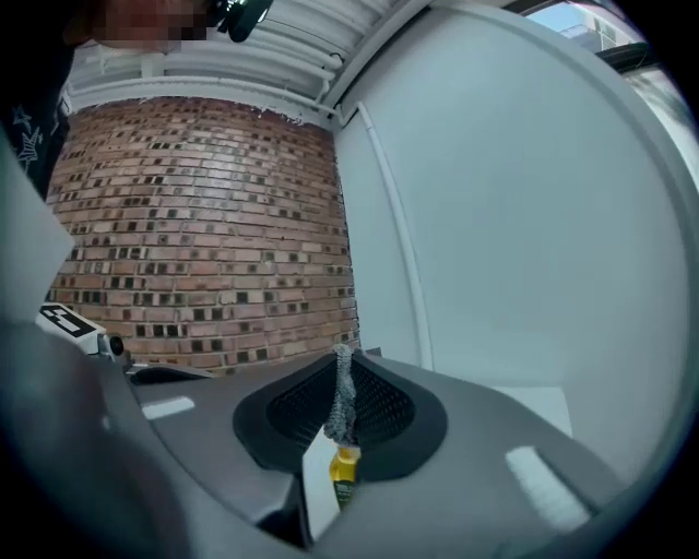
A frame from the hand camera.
Depth to point column 293, row 237, please. Answer in m.

0.76

Check whether the distance from the camera to point column 261, row 281 is below 0.9 m.

Yes

i need the depth for point column 436, row 283
Answer in m.

0.52

So how far is point column 272, row 212 from point column 436, row 283 (m)?

0.77

Am I right that point column 418, row 316 is closer to the camera than point column 478, row 312, or not?

No

What's the camera-distance offset of point column 321, row 221 beyond point column 272, row 212 (m)?

0.15

I'm wondering how far point column 418, row 316 is from point column 321, row 221. Answer in m.

0.68

